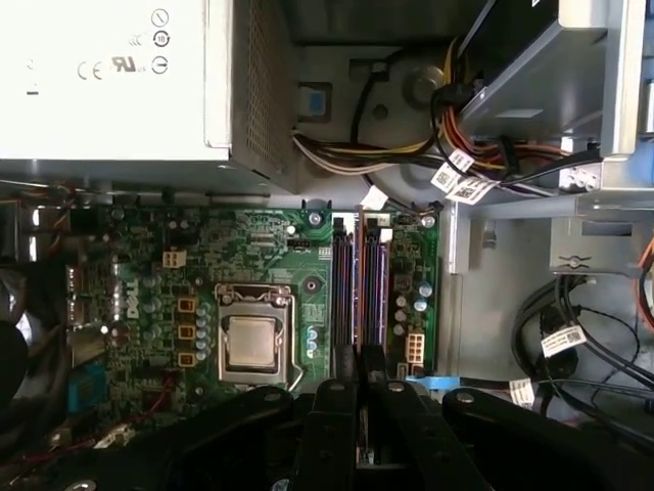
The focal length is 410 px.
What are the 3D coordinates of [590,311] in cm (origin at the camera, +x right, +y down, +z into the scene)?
(17.7, 4.2, 27.0)

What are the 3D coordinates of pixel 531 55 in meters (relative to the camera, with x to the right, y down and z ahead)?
(0.066, -0.063, 0.130)

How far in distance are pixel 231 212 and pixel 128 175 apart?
10.0cm

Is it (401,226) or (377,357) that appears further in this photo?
(401,226)

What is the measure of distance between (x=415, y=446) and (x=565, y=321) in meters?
0.206

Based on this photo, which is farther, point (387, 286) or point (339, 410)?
point (387, 286)

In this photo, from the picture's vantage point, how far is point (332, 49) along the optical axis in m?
0.263

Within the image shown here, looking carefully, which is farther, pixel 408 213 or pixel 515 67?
pixel 408 213

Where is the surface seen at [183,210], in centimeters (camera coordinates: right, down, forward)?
(-9.6, -2.6, 26.7)

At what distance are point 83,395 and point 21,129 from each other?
199 mm

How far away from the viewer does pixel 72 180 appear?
7.56 inches

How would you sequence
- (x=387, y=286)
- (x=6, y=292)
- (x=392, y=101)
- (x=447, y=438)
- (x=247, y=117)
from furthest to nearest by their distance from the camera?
(x=392, y=101)
(x=387, y=286)
(x=6, y=292)
(x=247, y=117)
(x=447, y=438)

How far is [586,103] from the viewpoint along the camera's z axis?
6.91 inches

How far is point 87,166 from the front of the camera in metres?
0.138

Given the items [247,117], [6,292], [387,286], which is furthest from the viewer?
[387,286]

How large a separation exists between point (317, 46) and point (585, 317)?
256 mm

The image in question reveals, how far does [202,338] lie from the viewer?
0.264m

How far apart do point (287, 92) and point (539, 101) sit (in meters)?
0.128

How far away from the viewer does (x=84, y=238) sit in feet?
0.835

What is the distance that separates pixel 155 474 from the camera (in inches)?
3.03

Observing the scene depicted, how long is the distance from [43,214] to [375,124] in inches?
8.22

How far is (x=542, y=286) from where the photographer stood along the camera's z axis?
0.273 m

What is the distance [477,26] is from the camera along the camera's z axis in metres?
0.184
